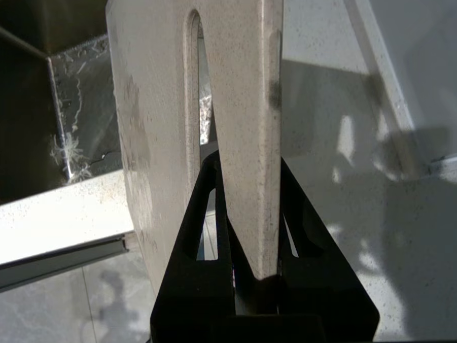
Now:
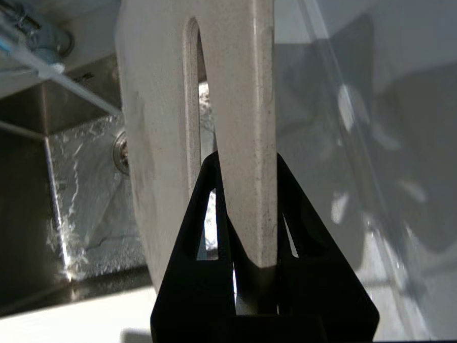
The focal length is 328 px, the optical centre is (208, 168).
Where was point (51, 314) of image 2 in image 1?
[58, 189]
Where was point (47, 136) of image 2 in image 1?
[49, 56]
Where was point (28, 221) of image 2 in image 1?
[32, 131]
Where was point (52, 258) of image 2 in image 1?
[56, 171]
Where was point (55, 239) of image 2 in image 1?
[59, 153]
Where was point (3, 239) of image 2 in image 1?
[8, 141]
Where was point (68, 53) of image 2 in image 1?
out of view
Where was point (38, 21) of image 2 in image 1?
out of view
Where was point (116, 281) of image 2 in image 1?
hidden
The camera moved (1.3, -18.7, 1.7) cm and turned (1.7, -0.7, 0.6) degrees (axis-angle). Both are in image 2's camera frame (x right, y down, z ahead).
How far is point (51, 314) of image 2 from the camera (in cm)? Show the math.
In image 1: (58, 189)
Lens distortion: small
Without the rotation = (58, 189) rotated by (-1.7, 0.7, -0.6) degrees = (63, 200)
Parallax in y = 200 - 314 = -114 px
Pixels from centre = 200 - 168 = 32 px
Depth = (focal length × move down - pixels from centre × move ahead) / parallax = (328 × (-18.7) - 32 × 1.7) / (-114) = (-6133.6 - 54.4) / (-114) = -6188 / (-114) = 54.3 cm
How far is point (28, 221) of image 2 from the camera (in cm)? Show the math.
In image 1: (32, 131)
Lens distortion: small
Without the rotation = (32, 131) rotated by (-1.7, 0.7, -0.6) degrees = (37, 143)
Parallax in y = 143 - 221 = -78 px
Pixels from centre = 143 - 168 = -25 px
Depth = (focal length × move down - pixels from centre × move ahead) / parallax = (328 × (-18.7) - (-25) × 1.7) / (-78) = (-6133.6 - (-42.5)) / (-78) = -6091.1 / (-78) = 78.1 cm
